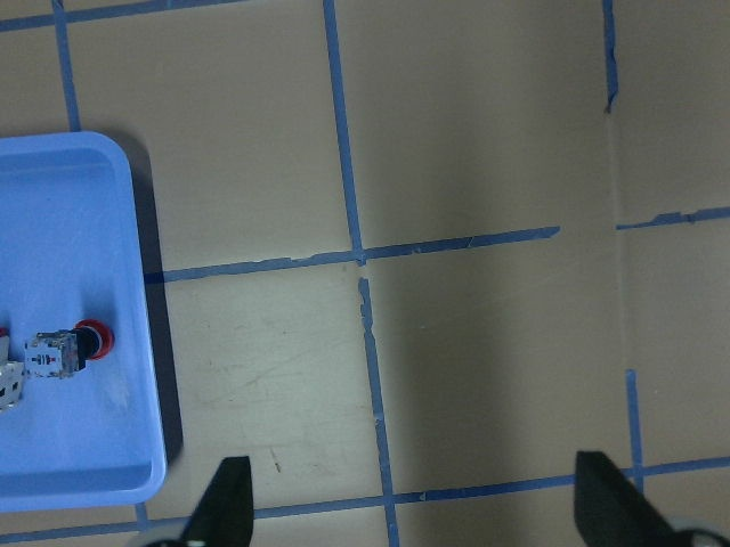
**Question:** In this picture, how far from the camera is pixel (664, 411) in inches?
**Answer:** 19.7

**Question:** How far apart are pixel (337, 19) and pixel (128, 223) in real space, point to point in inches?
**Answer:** 10.0

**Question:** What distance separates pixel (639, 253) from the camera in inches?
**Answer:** 19.1

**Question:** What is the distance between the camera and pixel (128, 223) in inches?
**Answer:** 17.9

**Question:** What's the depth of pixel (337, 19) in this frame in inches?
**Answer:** 18.3

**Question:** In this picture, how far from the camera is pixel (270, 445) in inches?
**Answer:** 19.9

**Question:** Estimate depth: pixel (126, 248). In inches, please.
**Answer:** 18.0

